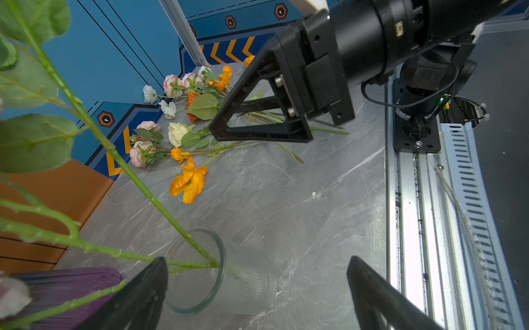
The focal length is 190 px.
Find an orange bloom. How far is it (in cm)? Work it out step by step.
Position in the image: (188, 182)
Opposite edges: (178, 175), (202, 189)
Size in the image = √((202 − 178)² + (189 − 175)²) = 28 px
Physical size ≈ 4.6 cm
Distance from the camera = focal length × physical size / size in the image = 190 × 4.6 / 28 = 31.2 cm
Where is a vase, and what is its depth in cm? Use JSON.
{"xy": [235, 288], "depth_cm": 18.4}
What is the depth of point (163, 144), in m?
0.602
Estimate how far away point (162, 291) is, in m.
0.087
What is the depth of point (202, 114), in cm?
56.8
